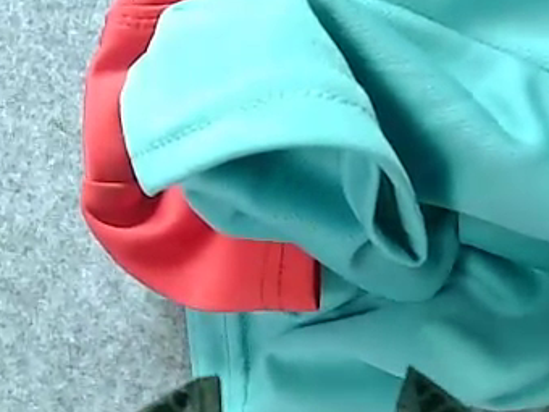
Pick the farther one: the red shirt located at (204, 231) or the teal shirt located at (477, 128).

red shirt

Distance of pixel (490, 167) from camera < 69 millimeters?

No.

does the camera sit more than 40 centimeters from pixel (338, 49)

No.

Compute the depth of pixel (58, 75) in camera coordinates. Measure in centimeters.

30.2

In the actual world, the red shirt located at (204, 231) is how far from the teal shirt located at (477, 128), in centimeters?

9.9

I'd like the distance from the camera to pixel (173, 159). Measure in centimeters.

16.1

